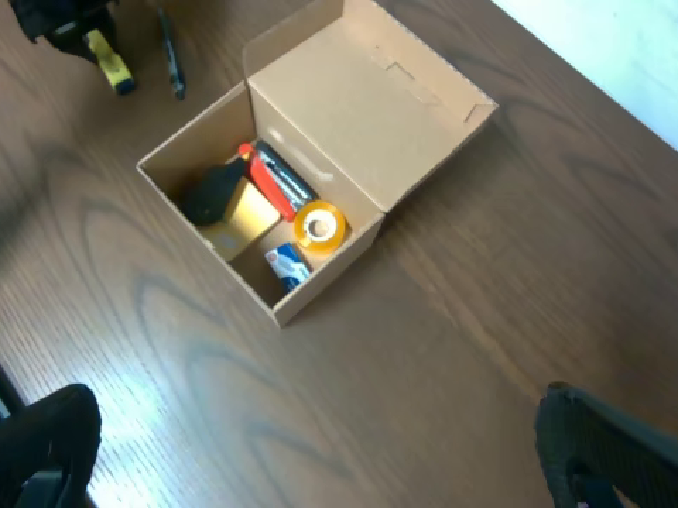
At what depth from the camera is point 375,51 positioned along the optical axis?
0.464 metres

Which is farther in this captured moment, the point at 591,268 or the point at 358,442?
the point at 591,268

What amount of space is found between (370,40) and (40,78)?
16.17 inches

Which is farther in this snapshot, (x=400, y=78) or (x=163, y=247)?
(x=163, y=247)

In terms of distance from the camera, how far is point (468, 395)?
1.544 ft

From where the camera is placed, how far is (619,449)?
71mm

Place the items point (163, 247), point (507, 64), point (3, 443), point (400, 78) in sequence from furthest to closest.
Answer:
point (507, 64) → point (163, 247) → point (400, 78) → point (3, 443)

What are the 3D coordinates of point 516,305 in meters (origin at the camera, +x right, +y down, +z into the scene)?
(0.188, 0.055, 0.500)

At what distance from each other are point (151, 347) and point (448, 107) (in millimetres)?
384

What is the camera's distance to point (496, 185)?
1.771 ft

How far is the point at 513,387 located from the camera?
0.476m

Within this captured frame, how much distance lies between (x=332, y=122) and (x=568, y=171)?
0.981ft

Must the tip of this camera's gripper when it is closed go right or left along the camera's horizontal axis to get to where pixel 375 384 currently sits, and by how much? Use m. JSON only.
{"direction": "right", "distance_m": 0.042}

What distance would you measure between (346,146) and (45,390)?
15.24 inches

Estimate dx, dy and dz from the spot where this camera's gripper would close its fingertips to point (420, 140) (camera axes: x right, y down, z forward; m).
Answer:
(0.082, -0.142, 0.342)

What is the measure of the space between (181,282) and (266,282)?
92mm

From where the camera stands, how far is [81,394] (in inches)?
3.53

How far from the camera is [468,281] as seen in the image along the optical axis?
0.505 m

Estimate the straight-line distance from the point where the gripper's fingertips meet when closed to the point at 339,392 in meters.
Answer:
0.383

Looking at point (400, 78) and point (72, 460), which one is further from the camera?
point (400, 78)

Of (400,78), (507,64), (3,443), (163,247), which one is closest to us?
(3,443)

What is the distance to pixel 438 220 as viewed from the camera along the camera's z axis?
522 mm

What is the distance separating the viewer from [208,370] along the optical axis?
0.461 m

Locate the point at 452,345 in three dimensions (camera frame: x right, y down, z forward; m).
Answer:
(0.117, 0.095, 0.484)

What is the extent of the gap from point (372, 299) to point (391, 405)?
0.109 metres

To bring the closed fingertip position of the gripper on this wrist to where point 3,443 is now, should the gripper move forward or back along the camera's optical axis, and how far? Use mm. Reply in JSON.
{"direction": "back", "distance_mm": 27}

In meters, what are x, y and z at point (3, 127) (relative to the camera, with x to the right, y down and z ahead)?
(-0.403, -0.152, 0.522)
